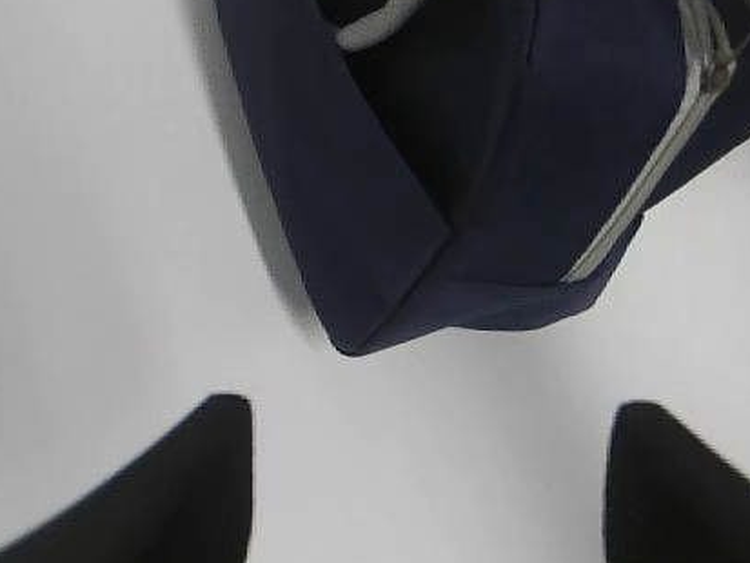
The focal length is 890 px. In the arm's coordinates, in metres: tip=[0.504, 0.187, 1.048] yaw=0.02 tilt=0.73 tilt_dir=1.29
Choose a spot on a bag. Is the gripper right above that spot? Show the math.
Bag: pixel (444, 131)
Where the gripper would land: (253, 545)
Offset right in the picture ≈ 0.037 m
Offset up in the picture ≈ 0.124 m
Picture right, in the arm's axes = (cos(yaw), sin(yaw)) = (cos(0.02), sin(0.02)) = (1.000, 0.020)
Picture up, in the arm's axes = (-sin(yaw), cos(yaw)) = (-0.020, 1.000)
Move = offset right · picture right + offset up · picture up = 0.037 · (1.000, 0.020) + 0.124 · (-0.020, 1.000) = (0.035, 0.125) m
New position = tip + move = (0.504, 0.187) + (0.035, 0.125) = (0.539, 0.312) m
Distance to move = √(0.035² + 0.125²) = 0.130 m
Lined up (within 0.02 m)? 0.130 ≥ 0.02, so no
